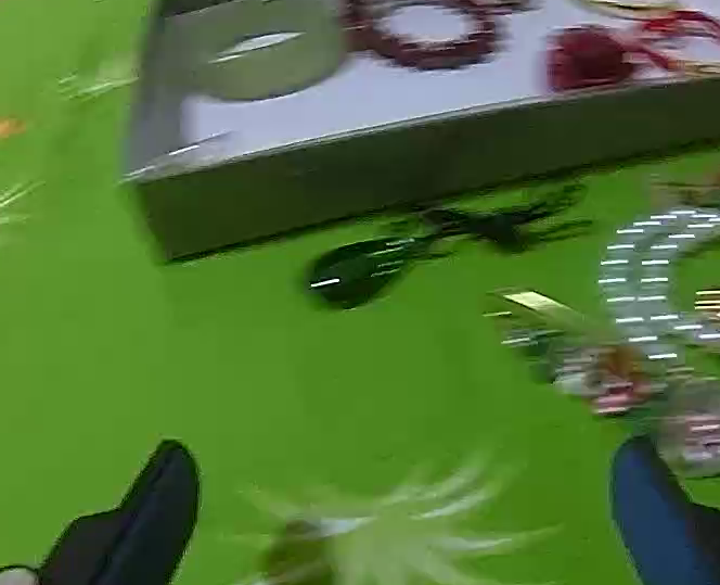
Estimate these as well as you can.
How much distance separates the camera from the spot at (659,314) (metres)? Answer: approx. 0.17 metres
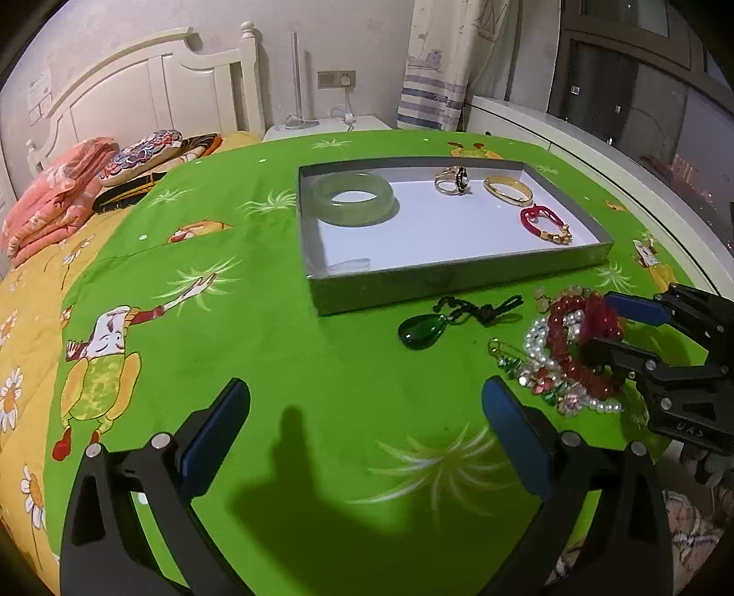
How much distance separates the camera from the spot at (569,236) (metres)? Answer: approx. 0.24 metres
